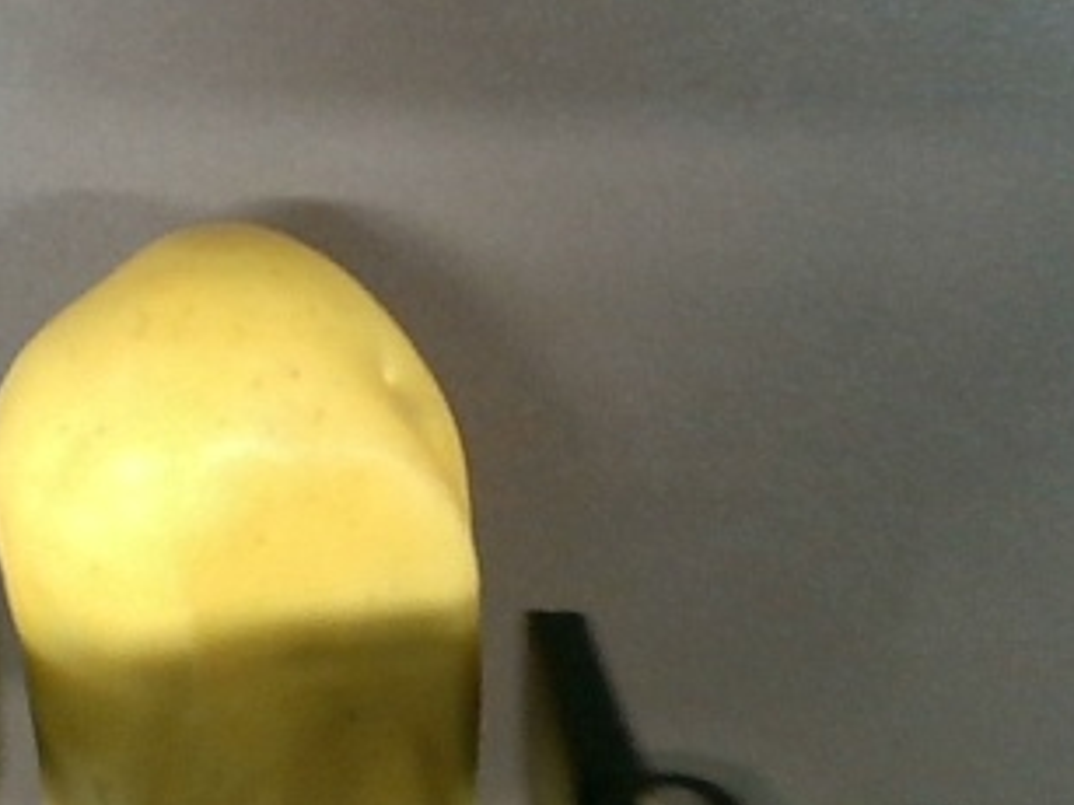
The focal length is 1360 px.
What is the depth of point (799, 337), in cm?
17.0
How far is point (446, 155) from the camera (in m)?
0.165
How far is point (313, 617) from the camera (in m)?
0.133
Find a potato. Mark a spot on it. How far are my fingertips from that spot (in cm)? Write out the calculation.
Where the fingertips would meet: pixel (258, 734), depth: about 16.4 cm
Potato: pixel (218, 453), depth: about 12.9 cm
Ahead = object depth - fingertip depth = 12.9 - 16.4 = -3.5 cm
Right of the fingertips: about -0.1 cm
Down from the fingertips: about -4.0 cm
Straight-line distance = sqrt(ahead^2 + right^2 + down^2) = sqrt((-3.5)^2 + (-0.1)^2 + (-4.0)^2) = 5.3 cm
